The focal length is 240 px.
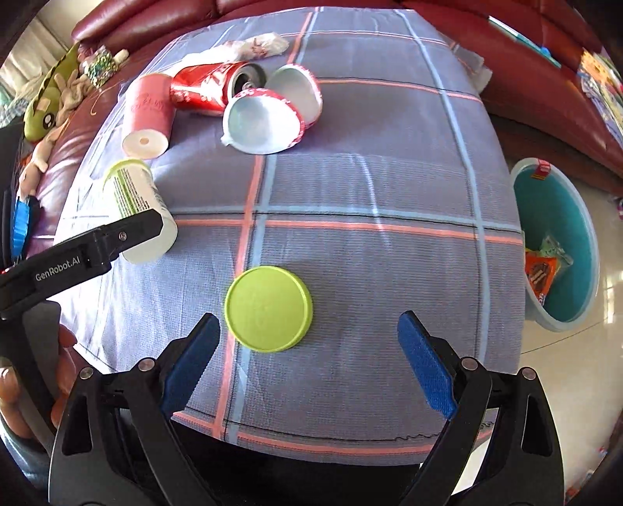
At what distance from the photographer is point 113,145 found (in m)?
0.240

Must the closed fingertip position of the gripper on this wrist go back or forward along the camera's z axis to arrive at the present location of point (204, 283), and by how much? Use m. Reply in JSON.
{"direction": "forward", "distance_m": 0.032}

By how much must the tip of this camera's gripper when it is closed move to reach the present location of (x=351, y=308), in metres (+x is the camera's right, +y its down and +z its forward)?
(0.025, -0.002, 0.012)

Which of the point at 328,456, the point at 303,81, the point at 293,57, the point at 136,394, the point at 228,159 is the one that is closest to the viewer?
the point at 136,394

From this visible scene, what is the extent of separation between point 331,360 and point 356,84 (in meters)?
0.243

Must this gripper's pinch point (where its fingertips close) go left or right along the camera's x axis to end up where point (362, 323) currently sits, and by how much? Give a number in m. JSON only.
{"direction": "right", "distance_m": 0.032}

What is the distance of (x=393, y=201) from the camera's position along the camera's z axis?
0.513 feet

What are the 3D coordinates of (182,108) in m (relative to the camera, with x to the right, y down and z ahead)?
(-0.130, -0.148, 0.191)

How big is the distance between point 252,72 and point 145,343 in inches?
9.92

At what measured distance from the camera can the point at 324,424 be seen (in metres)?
0.122

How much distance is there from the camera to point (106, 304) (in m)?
0.171

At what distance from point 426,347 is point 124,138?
10.92 inches

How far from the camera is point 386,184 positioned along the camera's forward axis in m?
0.160

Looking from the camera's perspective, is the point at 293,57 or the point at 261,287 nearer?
the point at 261,287

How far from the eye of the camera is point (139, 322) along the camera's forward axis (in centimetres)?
16.1

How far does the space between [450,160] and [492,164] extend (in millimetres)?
46

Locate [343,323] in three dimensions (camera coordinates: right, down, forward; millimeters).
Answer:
(22, 44, 140)

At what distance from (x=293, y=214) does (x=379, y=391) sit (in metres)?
0.130

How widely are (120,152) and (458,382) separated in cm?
39.0

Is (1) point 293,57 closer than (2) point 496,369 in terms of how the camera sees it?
No

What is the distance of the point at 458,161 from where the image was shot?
0.157 metres

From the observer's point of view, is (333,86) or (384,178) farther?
(333,86)

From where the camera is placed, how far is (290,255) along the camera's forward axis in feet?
0.515

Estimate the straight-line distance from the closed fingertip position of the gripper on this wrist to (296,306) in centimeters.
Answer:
1.2

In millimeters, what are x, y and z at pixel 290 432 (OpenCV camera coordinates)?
(-11, 117, 122)

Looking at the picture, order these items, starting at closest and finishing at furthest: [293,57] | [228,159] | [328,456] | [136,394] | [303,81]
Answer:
1. [136,394]
2. [328,456]
3. [303,81]
4. [228,159]
5. [293,57]

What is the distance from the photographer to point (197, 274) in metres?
0.164
